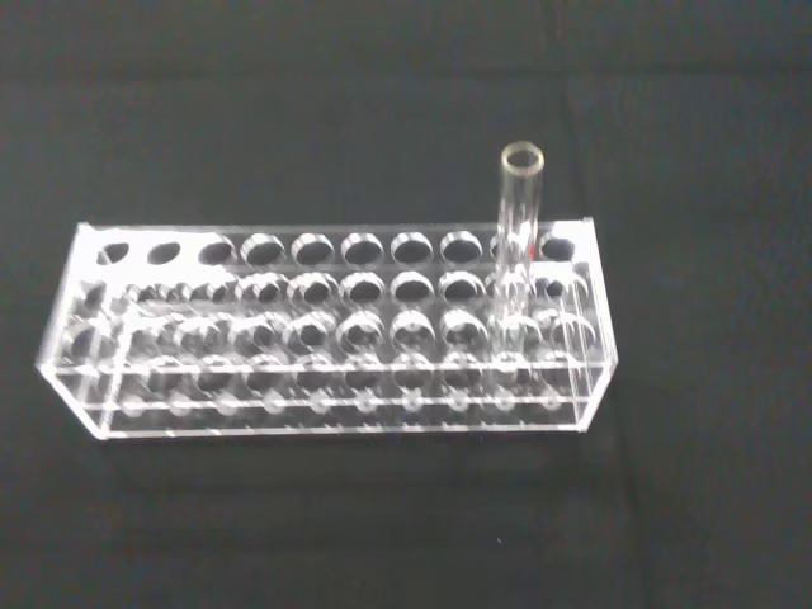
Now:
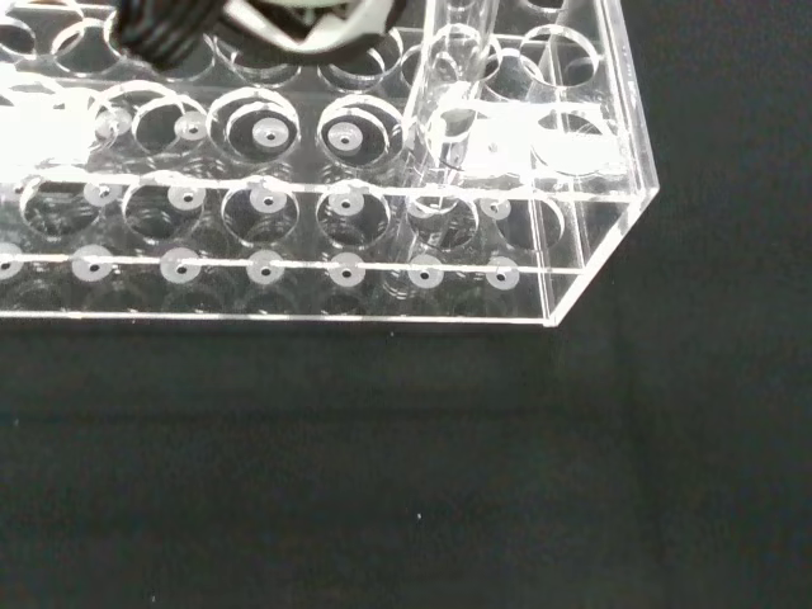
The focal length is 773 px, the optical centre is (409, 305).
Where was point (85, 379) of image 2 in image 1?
[318, 466]
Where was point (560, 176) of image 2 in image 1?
[573, 353]
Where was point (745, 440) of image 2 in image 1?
[705, 501]
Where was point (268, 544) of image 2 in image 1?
[421, 558]
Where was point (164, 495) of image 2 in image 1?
[363, 530]
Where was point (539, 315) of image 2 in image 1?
[575, 423]
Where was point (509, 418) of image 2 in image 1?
[557, 487]
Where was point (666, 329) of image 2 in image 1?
[655, 432]
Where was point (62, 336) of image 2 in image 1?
[305, 443]
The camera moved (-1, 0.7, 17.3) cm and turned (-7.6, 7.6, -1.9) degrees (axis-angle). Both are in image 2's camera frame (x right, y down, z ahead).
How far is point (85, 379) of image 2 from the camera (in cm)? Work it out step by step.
Same point in image 1: (318, 466)
Lens distortion: small
Corrected for the turn = (318, 466) rotated by (7.6, -7.6, 1.9) degrees = (211, 359)
Disparity in x = 211 - 85 = 126 px
Pixels from centre = 211 - 409 = -198 px
Depth = (focal length * move right - pixels from centre * move ahead) / disparity = (773 * (-1) - (-198) * 17.3) / 126 = (-773 - (-3425.4)) / 126 = 2652.4 / 126 = 21.1 cm
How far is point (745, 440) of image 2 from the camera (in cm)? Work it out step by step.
Same point in image 1: (705, 501)
Lens distortion: small
Corrected for the turn = (705, 501) rotated by (7.6, -7.6, 1.9) degrees = (582, 397)
Disparity in x = 582 - 745 = -163 px
Pixels from centre = 582 - 409 = 173 px
Depth = (focal length * move right - pixels from centre * move ahead) / disparity = (773 * (-1) - 173 * 17.3) / (-163) = (-773 - 2992.9) / (-163) = -3765.9 / (-163) = 23.1 cm
